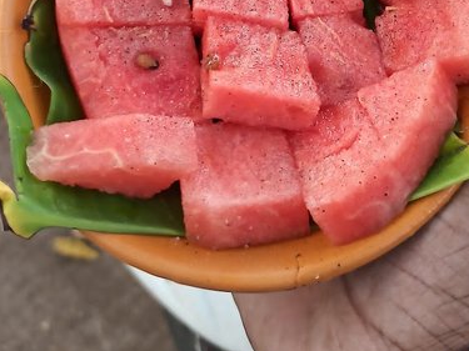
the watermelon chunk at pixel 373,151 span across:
1.4 inches
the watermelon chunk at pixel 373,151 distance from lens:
15.2 inches
